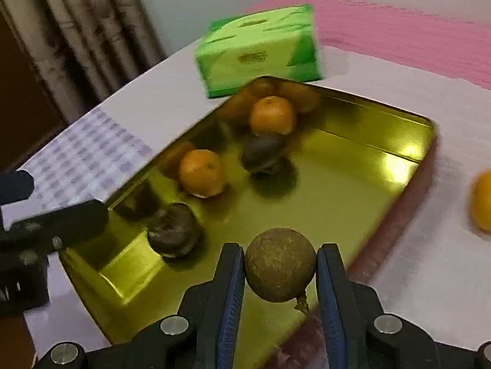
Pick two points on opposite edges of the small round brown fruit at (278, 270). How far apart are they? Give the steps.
Real size ≈ 2.5 cm
Edge pixels: (273, 303), (285, 228)
Size in the image = √((285 - 273)² + (303 - 228)²) = 76 px
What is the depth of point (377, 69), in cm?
38.5
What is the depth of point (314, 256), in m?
0.117
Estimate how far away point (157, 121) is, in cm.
41.0
